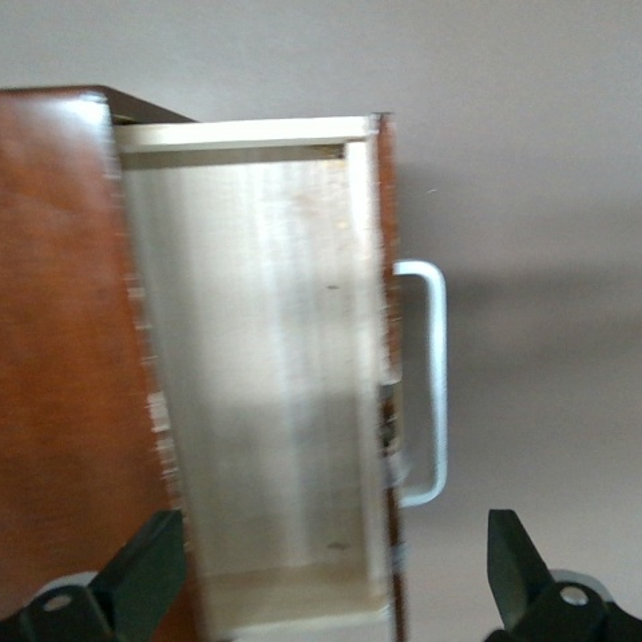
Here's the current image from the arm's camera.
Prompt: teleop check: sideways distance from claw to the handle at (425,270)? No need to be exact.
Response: Right 45 mm

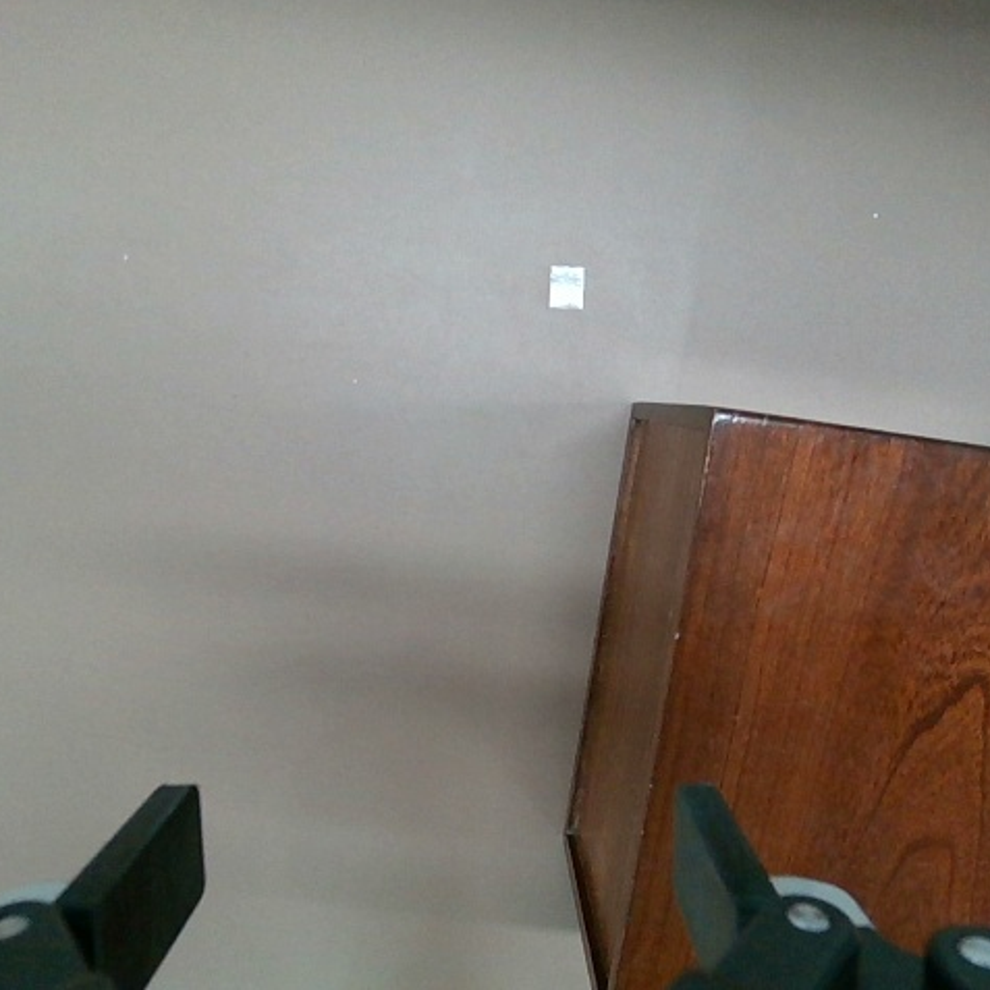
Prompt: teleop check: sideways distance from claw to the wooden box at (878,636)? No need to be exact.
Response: Right 203 mm

